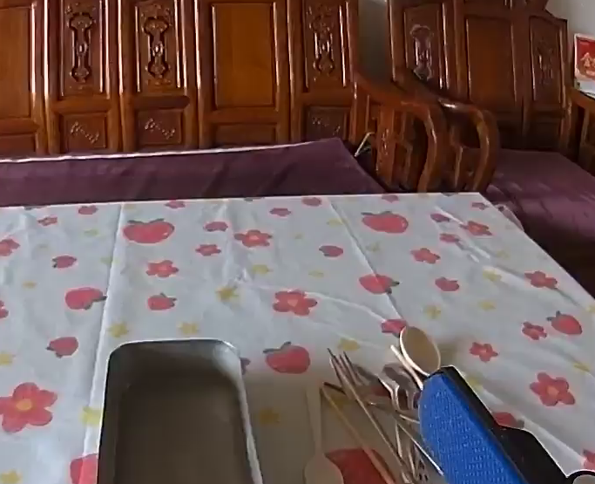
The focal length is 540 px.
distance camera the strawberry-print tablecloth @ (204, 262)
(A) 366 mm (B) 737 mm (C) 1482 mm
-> (B) 737 mm
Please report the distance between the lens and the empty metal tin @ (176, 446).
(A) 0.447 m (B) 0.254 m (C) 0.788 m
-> (A) 0.447 m
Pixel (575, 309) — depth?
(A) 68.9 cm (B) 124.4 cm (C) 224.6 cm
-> (A) 68.9 cm
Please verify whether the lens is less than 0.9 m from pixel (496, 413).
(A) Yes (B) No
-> (A) Yes
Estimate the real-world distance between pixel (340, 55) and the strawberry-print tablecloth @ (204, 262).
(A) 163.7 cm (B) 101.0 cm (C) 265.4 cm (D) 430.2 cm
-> (B) 101.0 cm
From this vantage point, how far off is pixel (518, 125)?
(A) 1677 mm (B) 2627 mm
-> (A) 1677 mm
